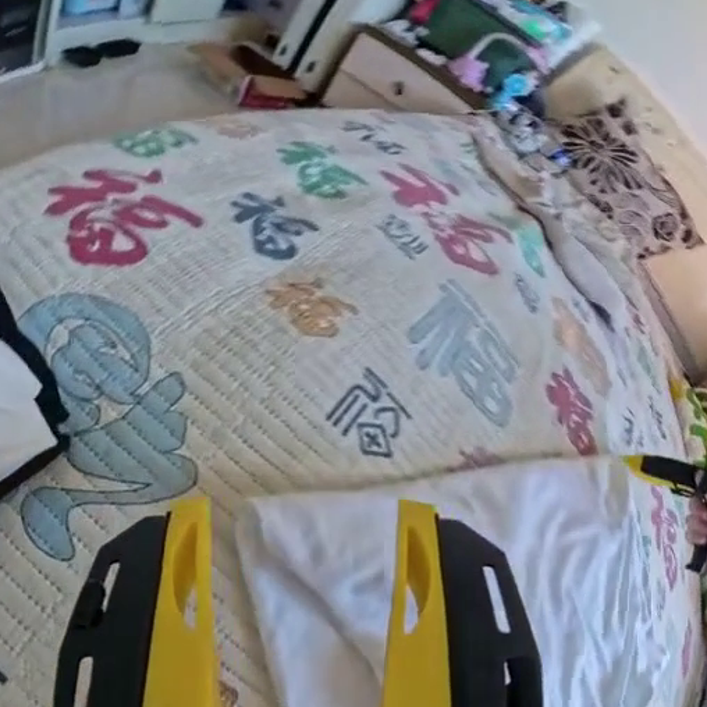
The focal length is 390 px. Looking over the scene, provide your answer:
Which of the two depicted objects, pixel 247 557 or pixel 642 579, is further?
pixel 642 579

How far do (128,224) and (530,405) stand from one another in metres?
0.414

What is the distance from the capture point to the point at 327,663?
16.7 centimetres

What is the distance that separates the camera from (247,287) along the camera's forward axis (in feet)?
0.938

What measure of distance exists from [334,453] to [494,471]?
0.151 meters

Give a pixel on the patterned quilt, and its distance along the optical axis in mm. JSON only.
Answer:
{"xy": [295, 269], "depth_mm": 322}

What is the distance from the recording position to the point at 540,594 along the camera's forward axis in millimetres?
277

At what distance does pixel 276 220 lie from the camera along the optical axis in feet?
1.139

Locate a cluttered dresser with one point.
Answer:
(420,61)

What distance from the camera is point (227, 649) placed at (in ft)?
0.490

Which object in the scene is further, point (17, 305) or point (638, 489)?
point (638, 489)

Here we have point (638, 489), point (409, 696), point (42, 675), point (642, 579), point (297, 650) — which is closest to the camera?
point (409, 696)

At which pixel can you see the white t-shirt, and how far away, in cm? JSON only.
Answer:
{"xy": [546, 562], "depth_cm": 29.9}

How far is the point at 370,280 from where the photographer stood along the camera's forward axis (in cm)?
35.8

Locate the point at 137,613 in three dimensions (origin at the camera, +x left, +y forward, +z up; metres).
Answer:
(0.045, 0.060, -0.051)

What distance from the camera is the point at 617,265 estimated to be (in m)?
1.054

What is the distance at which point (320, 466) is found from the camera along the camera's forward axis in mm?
232

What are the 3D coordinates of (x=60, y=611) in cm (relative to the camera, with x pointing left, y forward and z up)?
(14.2, 12.2, -11.3)

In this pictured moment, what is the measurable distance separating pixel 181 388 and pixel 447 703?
213 millimetres

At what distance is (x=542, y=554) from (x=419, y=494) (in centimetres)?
15.6
